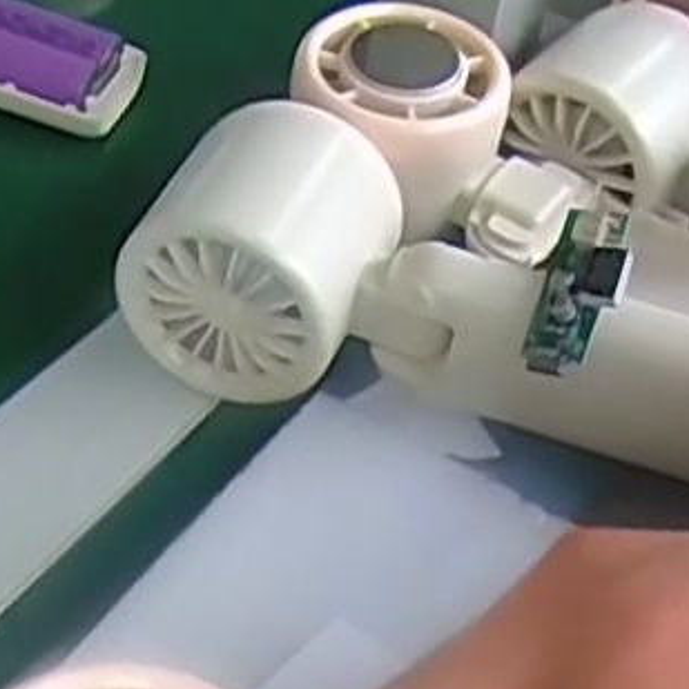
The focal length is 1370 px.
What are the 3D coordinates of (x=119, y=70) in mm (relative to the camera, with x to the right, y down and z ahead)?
(-71, -87, 427)

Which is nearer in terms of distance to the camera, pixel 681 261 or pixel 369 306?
pixel 369 306

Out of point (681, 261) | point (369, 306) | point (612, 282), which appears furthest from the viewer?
point (681, 261)

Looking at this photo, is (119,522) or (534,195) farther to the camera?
(534,195)

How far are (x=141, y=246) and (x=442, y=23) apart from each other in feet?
0.354

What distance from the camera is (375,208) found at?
0.332 meters

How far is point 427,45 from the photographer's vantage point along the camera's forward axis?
36.3 centimetres

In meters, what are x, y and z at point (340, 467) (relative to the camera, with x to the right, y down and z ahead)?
(-0.001, 0.028, 0.312)

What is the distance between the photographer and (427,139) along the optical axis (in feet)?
1.122

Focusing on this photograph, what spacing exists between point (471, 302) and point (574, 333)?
0.085 feet

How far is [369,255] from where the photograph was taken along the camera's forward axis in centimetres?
32.5

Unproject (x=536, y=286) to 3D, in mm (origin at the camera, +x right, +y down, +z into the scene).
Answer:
(43, -13, 309)

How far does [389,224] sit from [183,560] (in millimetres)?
96

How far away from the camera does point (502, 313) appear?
0.310 m

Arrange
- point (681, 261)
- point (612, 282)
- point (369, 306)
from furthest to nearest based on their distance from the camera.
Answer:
1. point (681, 261)
2. point (369, 306)
3. point (612, 282)

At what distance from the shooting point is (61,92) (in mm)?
407

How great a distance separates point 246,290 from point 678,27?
0.522ft

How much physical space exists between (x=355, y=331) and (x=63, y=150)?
139mm

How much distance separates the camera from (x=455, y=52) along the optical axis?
1.182 feet

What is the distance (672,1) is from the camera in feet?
1.295

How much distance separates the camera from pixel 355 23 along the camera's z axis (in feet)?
1.193

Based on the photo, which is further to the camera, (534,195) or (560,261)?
(534,195)

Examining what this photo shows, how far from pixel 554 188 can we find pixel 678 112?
0.228 ft
